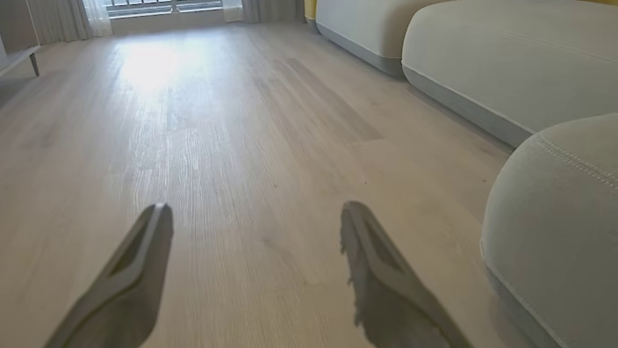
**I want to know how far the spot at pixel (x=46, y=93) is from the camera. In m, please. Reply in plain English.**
The spot at pixel (x=46, y=93) appears at a camera distance of 1.95 meters.

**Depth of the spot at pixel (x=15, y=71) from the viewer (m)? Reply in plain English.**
Measured from the camera, the spot at pixel (x=15, y=71) is 2.32 meters away.

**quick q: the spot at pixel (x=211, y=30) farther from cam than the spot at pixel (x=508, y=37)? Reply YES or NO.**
YES.

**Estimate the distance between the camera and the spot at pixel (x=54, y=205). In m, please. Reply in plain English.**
The depth of the spot at pixel (x=54, y=205) is 1.09 meters.

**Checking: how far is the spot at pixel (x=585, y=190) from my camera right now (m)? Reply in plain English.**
The distance between the lens and the spot at pixel (x=585, y=190) is 0.54 meters.

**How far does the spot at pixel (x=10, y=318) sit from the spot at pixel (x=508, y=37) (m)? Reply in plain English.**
Taking depth into account, the spot at pixel (x=508, y=37) and the spot at pixel (x=10, y=318) are 1.36 meters apart.

